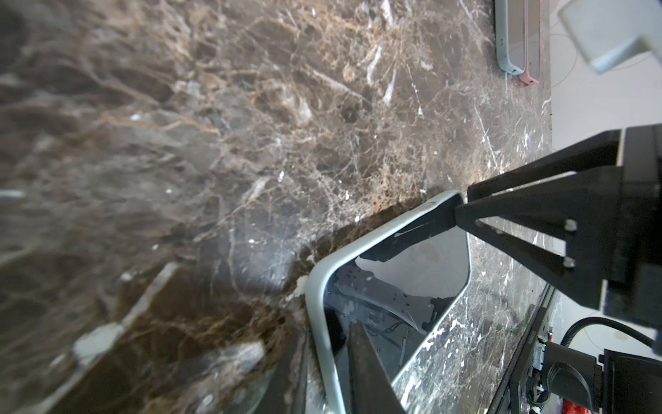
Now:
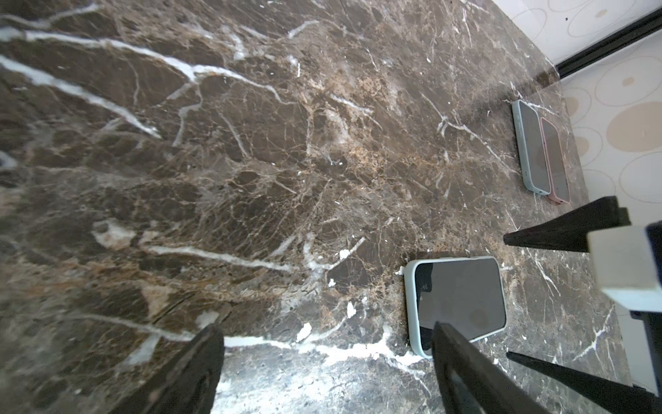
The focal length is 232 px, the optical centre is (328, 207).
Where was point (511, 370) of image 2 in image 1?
[469, 319]
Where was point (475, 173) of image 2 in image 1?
[437, 45]
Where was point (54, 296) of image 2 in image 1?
out of view
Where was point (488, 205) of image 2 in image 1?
[453, 104]
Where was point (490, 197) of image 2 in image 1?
[456, 89]
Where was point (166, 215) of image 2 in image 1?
out of view
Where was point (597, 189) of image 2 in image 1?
[557, 60]
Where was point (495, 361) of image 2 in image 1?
[454, 322]
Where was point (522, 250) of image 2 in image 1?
[489, 162]
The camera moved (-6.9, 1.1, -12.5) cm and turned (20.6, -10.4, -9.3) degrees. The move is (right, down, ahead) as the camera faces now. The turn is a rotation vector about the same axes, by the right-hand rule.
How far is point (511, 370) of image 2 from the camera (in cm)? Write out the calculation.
In image 1: (469, 319)
Lens distortion: small, but non-square pixels can throw off triangulation
Estimated depth ≈ 26.4 cm
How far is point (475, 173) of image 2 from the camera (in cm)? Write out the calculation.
In image 1: (437, 45)
Lens distortion: small, but non-square pixels can throw off triangulation
Estimated depth ≈ 30.2 cm
